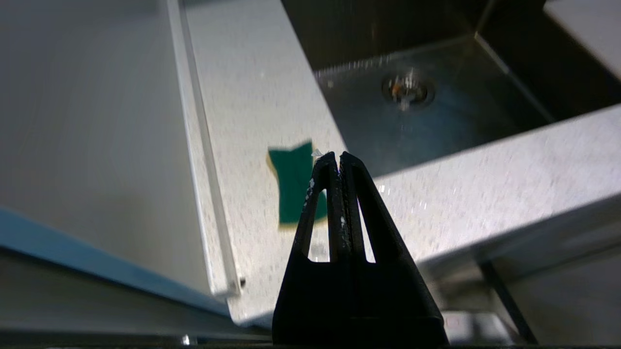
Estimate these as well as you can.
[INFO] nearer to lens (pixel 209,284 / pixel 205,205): pixel 209,284
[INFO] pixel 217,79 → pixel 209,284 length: 26.2 cm
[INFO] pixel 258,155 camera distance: 36.2 cm
